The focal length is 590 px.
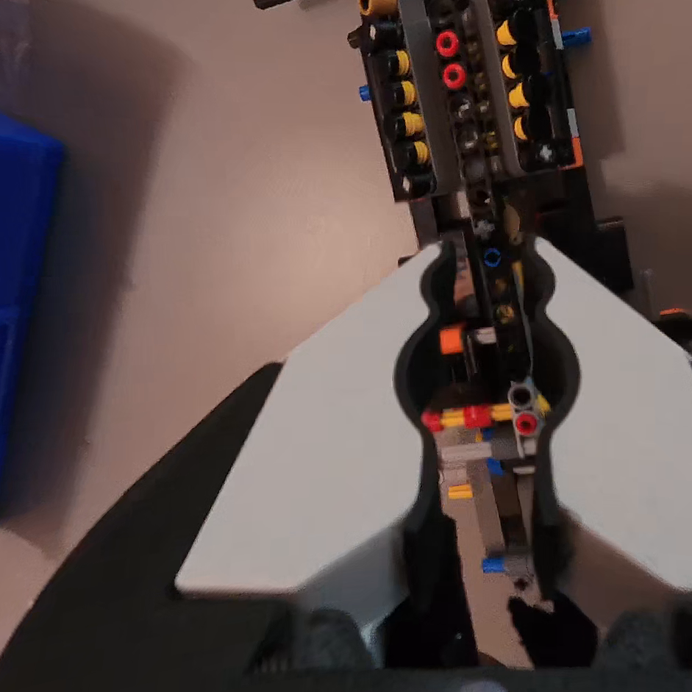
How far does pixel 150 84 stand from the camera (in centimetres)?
22.7

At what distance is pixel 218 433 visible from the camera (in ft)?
0.293

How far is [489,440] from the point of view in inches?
6.87

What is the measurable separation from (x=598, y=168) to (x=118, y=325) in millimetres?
194

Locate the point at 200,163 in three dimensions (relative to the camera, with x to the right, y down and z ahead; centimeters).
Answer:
(-4.8, -6.6, 22.7)

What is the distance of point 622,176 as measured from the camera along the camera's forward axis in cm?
16.3

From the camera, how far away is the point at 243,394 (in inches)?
3.74

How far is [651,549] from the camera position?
6.2 centimetres

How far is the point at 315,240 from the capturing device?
215mm

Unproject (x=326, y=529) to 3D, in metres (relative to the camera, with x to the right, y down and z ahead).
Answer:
(-0.001, 0.021, 0.073)

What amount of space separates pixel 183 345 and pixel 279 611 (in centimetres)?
19.4

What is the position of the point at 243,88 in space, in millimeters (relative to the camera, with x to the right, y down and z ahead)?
(-32, -89, 211)

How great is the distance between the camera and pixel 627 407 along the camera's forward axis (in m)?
0.079

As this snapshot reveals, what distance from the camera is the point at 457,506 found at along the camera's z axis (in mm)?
219
